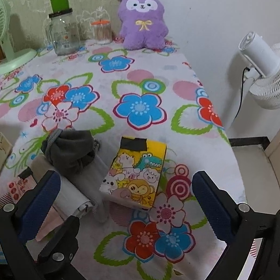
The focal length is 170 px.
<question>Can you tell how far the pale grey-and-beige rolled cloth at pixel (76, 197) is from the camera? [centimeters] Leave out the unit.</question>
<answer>14.7</answer>
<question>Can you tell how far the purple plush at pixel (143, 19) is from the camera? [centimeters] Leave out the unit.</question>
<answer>38.3</answer>
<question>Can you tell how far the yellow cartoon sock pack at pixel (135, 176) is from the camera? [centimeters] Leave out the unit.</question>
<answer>15.0</answer>
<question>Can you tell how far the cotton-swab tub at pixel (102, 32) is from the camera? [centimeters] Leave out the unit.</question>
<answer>45.2</answer>
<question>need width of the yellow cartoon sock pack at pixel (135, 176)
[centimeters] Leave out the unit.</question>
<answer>4.9</answer>
